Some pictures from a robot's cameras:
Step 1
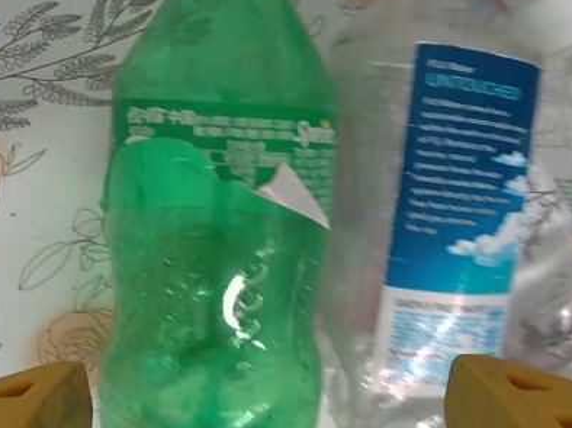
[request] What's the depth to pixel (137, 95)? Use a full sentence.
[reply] From where the picture was taken, pixel (137, 95) is about 5.2 inches away.
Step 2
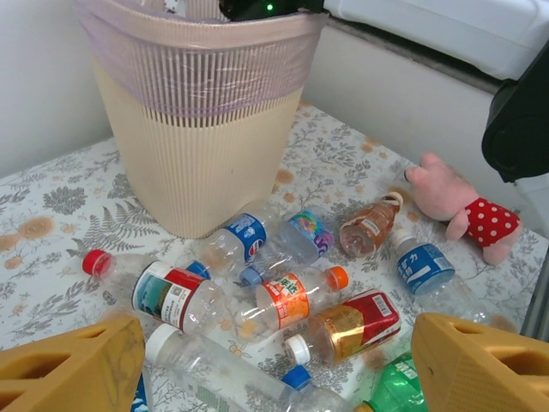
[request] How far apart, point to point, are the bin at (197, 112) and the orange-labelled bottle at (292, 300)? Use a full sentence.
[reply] The Euclidean distance from the bin at (197, 112) to the orange-labelled bottle at (292, 300) measures 8.9 inches.
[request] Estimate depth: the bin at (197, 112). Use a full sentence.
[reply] Relative to the camera, the bin at (197, 112) sits at a depth of 13.0 inches.
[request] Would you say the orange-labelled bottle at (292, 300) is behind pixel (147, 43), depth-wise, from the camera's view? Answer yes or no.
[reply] yes
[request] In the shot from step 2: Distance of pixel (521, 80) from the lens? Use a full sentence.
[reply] The distance between the lens and pixel (521, 80) is 10.2 inches.
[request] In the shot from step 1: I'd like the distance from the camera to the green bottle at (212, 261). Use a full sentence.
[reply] The green bottle at (212, 261) lies at roughly 5.3 inches from the camera.
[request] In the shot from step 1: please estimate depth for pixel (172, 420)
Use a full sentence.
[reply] Along the camera's viewing axis, pixel (172, 420) is 5.6 inches out.
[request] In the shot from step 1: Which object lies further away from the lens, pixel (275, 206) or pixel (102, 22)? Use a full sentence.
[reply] Ranking pixel (275, 206) and pixel (102, 22) by depth, the farther comes out as pixel (102, 22).
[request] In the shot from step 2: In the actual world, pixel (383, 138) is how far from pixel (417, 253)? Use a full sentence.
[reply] The Euclidean distance from pixel (383, 138) to pixel (417, 253) measures 19.6 inches.
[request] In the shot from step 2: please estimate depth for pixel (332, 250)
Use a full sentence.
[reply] From the look of it, pixel (332, 250) is 20.2 inches from the camera.
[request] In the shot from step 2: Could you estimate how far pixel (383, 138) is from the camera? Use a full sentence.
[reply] The camera depth at pixel (383, 138) is 34.8 inches.
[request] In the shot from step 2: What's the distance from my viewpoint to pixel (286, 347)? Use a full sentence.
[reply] Pixel (286, 347) appears at a camera distance of 14.7 inches.
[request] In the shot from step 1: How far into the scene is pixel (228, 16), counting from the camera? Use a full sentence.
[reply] From the lens, pixel (228, 16) is about 5.4 inches away.
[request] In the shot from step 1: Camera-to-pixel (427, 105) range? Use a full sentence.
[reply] The z-distance from the camera to pixel (427, 105) is 5.6 inches.
